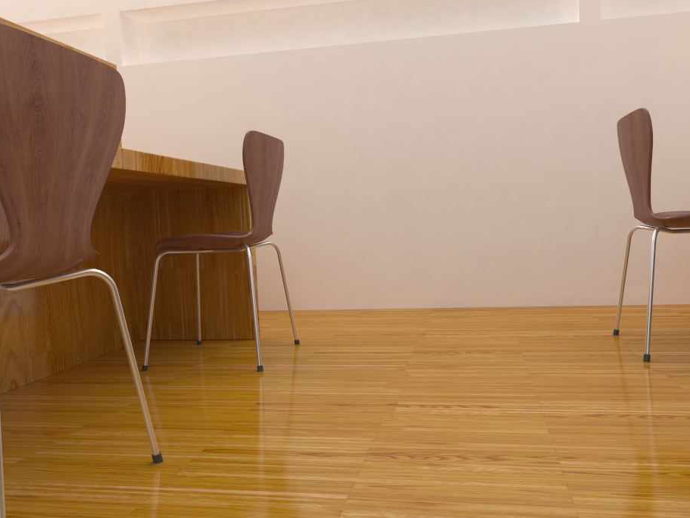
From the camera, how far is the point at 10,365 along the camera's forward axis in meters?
1.80

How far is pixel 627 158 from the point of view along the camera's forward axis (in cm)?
202

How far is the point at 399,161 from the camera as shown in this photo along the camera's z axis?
305 centimetres

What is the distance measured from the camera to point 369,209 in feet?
10.1

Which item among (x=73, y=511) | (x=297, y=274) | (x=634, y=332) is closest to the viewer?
(x=73, y=511)

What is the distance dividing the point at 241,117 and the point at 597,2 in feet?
5.36

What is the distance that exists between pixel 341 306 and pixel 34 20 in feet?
6.85

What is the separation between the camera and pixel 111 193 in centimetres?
234

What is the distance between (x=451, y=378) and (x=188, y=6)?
2.36 metres

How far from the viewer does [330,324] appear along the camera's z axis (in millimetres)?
2716

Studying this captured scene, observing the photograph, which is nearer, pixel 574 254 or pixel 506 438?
pixel 506 438

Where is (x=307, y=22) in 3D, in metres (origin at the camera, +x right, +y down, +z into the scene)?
(-0.18, -1.16, 3.30)

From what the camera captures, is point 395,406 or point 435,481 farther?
point 395,406

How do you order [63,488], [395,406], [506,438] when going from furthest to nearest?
1. [395,406]
2. [506,438]
3. [63,488]

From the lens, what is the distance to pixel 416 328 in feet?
8.27

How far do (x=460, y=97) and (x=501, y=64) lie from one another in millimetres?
218

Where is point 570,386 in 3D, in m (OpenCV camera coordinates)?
(0.54, 0.31, 1.61)

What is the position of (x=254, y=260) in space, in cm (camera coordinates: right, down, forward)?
(-33, 1, 243)

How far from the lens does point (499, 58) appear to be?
116 inches

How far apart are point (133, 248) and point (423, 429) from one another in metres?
1.53

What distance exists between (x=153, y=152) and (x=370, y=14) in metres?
1.24

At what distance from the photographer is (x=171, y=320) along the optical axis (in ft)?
8.14

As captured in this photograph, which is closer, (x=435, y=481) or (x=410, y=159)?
(x=435, y=481)
